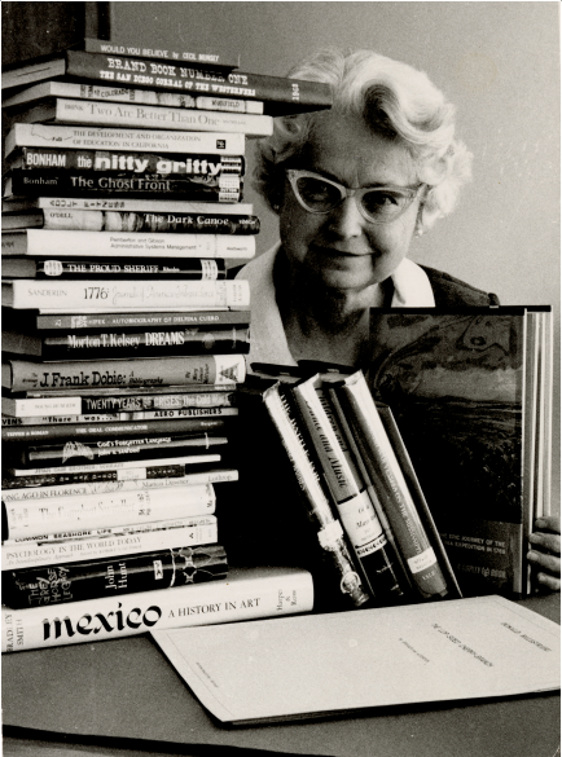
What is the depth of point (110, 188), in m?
0.89
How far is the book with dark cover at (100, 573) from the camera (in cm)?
86.8
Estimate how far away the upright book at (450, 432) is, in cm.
99.8
